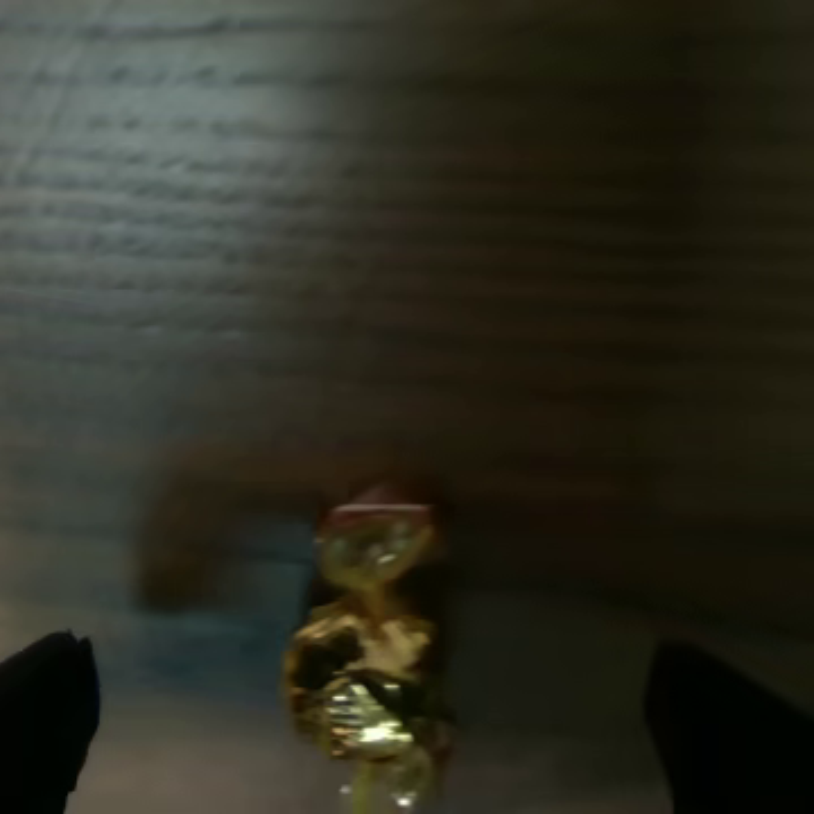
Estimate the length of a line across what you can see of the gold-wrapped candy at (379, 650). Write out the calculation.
Physical span ≈ 2.0 cm
Edge pixels: (286, 657), (437, 647)
Span in pixels = √((437 - 286)² + (657 - 647)²) = 151 px
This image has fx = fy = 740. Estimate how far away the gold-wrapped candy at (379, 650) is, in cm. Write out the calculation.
Depth = focal length · physical span / span in pixels = 740 · 2.0 / 151 = 9.8 cm
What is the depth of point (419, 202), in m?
0.089
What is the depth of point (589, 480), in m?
0.099
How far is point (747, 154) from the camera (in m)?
0.086
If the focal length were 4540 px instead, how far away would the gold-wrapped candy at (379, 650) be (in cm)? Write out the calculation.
Depth = focal length · physical span / span in pixels = 4540 · 2.0 / 151 = 60.1 cm
